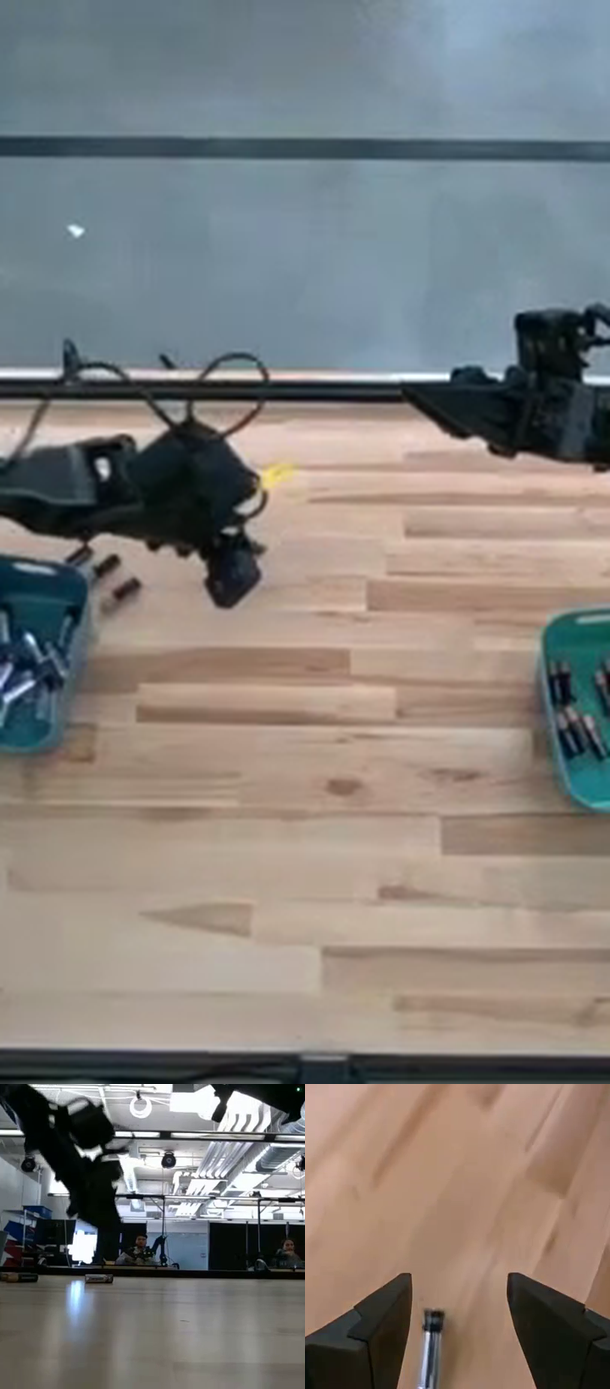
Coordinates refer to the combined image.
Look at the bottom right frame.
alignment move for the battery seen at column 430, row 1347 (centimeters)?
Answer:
left: 1.6 cm / down: 7.1 cm
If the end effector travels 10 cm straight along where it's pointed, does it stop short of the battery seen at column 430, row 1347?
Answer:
no
